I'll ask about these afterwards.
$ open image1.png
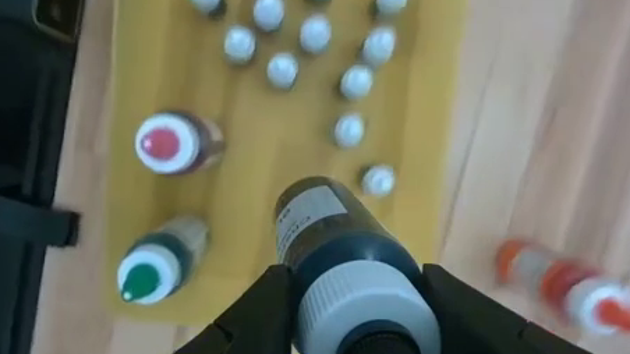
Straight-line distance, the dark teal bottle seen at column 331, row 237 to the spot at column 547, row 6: 304 millimeters.
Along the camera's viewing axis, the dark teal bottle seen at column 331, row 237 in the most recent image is 104 millimeters out.
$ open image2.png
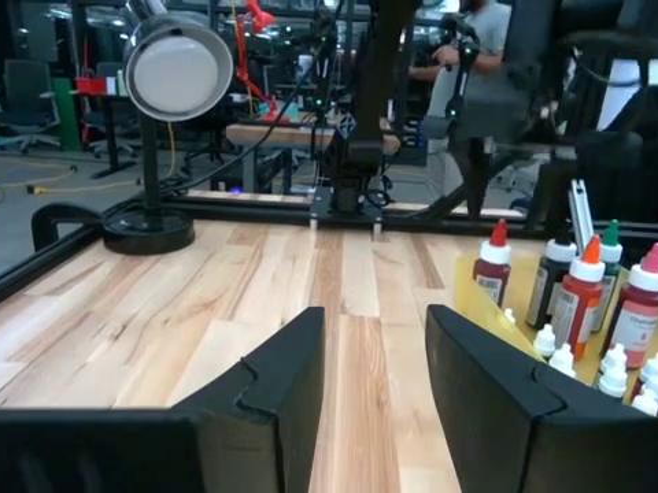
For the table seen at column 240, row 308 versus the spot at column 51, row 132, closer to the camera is the table seen at column 240, row 308.
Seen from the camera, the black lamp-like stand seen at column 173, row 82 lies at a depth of 522 millimeters.
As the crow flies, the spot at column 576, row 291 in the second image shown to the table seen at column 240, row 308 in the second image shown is 336 millimeters.
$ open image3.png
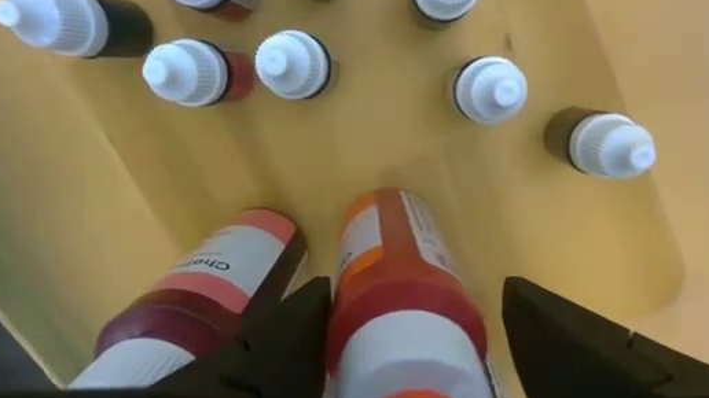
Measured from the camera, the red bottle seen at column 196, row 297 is 106 millimeters away.
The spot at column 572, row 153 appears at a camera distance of 128 millimeters.
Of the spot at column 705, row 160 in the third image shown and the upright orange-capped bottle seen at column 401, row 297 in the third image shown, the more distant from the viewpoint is the spot at column 705, row 160 in the third image shown.
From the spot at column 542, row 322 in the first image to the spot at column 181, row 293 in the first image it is 274 millimeters.
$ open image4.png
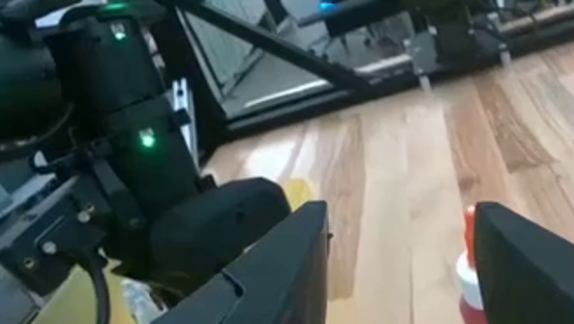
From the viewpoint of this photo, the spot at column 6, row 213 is 2024 millimeters away.
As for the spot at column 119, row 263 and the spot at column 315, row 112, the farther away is the spot at column 315, row 112.
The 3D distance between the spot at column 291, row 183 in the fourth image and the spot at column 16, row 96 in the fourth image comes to 229 millimeters.
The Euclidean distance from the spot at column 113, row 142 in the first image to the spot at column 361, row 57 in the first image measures 179 millimeters.
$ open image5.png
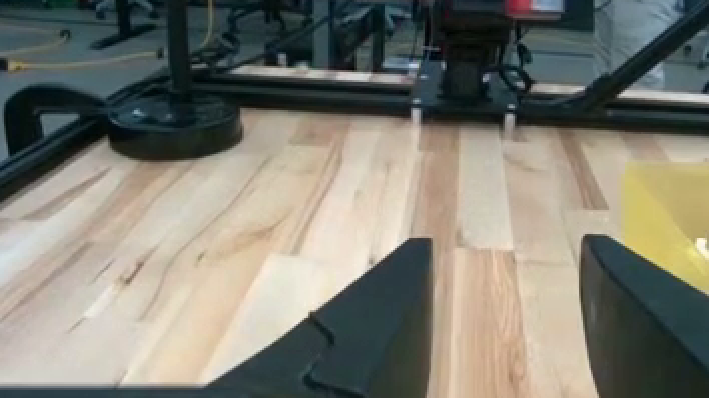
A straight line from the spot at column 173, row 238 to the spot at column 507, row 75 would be 445 millimeters long.
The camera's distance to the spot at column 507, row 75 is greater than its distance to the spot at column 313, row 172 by 152 millimeters.
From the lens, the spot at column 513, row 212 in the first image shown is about 334 millimeters away.
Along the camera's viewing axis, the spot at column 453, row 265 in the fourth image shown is 383 millimeters out.
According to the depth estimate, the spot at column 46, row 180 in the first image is 304 millimeters from the camera.
